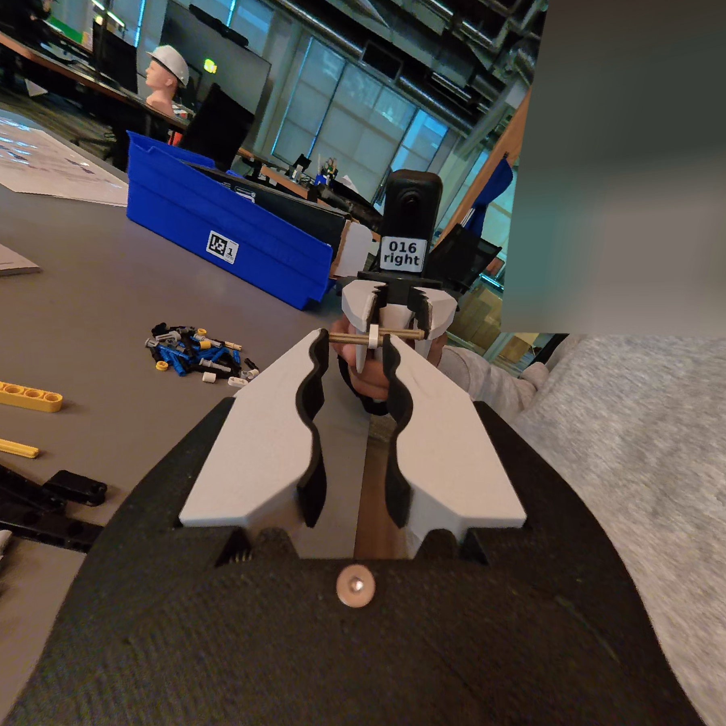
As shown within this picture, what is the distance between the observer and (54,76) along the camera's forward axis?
160.9 cm

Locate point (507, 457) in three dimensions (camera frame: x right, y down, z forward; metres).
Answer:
(0.034, 0.022, 0.076)

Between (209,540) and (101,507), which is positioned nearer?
(209,540)

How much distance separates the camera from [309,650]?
0.143 feet

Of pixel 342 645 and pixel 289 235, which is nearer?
pixel 342 645

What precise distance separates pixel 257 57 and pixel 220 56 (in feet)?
1.901

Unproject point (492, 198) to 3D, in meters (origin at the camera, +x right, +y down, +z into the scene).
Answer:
(0.997, -1.265, 2.513)

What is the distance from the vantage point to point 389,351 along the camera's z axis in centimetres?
12.5

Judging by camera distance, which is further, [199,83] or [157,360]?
[199,83]

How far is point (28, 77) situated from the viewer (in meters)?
1.541

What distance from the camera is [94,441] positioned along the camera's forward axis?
17.3 centimetres

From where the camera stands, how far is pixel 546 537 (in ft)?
0.199

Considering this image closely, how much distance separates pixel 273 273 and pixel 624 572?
45.6cm

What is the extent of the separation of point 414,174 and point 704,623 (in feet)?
0.980

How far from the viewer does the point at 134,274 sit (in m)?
0.331

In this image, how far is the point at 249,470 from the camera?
72mm

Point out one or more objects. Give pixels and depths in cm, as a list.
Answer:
- yellow beam (16, 392): 16.8 cm
- tan axle (347, 336): 14.8 cm
- blue bin (225, 228): 42.7 cm
- small white connector (374, 336): 14.8 cm

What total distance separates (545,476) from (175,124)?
308.4cm
